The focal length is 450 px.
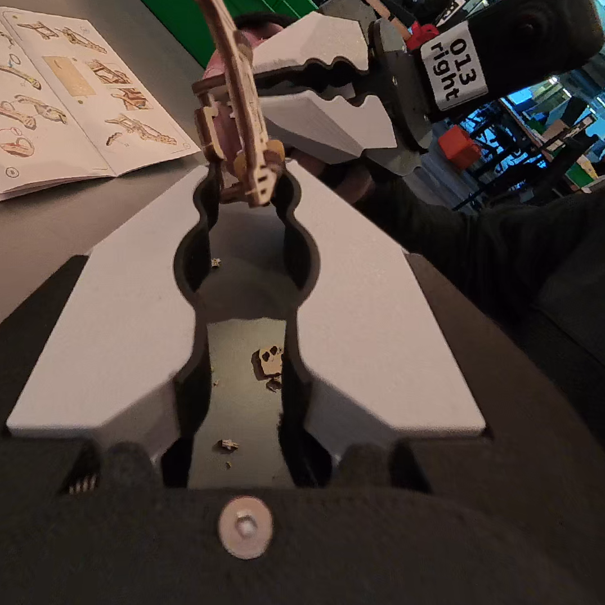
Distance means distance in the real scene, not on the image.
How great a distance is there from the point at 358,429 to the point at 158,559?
0.103 feet

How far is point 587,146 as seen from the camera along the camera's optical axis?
11.018 feet

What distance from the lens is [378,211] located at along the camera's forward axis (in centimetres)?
38.2

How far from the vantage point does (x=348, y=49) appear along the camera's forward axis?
0.601 feet

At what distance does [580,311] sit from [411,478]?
1.020 feet

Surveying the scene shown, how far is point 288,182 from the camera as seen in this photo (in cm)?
11.7

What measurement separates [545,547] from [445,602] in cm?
1.6

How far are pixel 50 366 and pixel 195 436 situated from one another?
0.18 metres

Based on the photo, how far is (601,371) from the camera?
0.974 feet

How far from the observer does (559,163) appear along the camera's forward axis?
3434mm

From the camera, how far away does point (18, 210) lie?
0.729 ft

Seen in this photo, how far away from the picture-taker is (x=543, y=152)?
12.524 feet

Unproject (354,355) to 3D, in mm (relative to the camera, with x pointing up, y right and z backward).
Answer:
(-7, 8, -78)

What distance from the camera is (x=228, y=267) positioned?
0.32 m

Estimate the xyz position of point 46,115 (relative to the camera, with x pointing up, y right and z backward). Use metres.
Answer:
(0.119, -0.163, -0.254)

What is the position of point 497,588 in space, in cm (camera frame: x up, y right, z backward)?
(-2.7, 1.8, -5.4)
